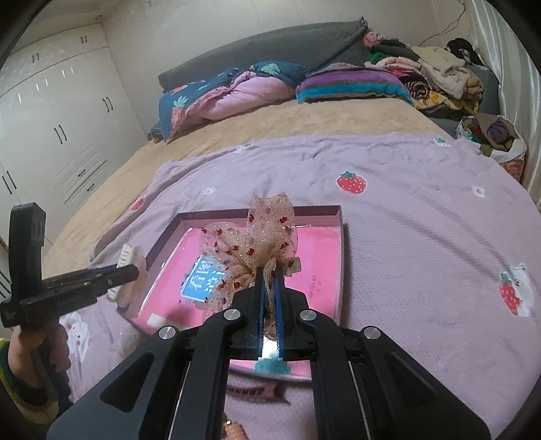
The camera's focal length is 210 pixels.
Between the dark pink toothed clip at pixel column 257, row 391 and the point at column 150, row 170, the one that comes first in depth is the dark pink toothed clip at pixel column 257, row 391.
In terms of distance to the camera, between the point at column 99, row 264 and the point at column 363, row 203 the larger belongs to the point at column 99, row 264.
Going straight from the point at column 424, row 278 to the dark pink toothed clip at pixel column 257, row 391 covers 22.2 cm.
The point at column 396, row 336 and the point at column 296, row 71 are 129.4 cm apart.
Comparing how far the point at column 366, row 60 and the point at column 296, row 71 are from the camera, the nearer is the point at column 296, row 71.
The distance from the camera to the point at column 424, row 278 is 19.2 cm.
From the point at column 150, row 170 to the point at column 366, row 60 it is 186.3 cm.
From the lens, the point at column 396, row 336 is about 15.9 cm away.
